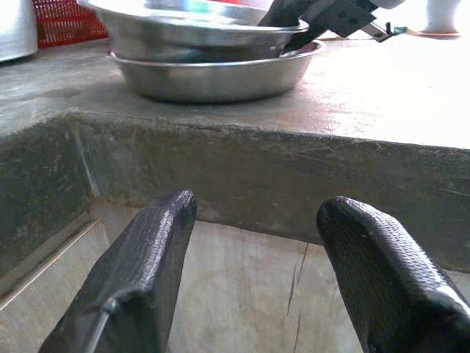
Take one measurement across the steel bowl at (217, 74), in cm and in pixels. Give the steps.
Physical span ~ 13.7 cm
Opposite edges: (125, 79), (306, 70)
Span in pixels = sqrt((306 - 125)**2 + (79 - 70)**2) = 181 px
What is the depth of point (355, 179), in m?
0.16
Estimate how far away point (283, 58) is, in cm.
19.8
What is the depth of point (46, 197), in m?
0.20
